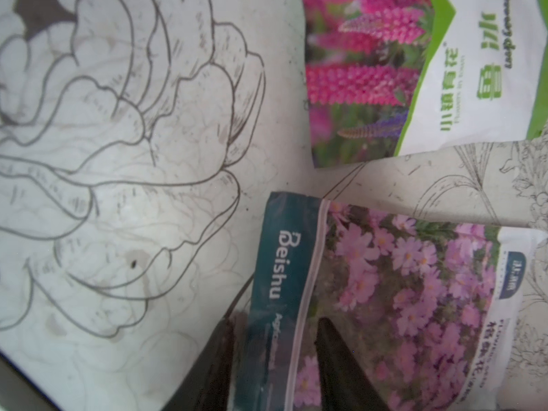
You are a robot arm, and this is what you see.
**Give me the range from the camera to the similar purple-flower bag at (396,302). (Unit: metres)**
~0.110 meters

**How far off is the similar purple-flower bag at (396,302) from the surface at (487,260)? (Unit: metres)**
~0.059 meters

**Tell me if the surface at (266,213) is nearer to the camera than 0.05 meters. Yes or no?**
No

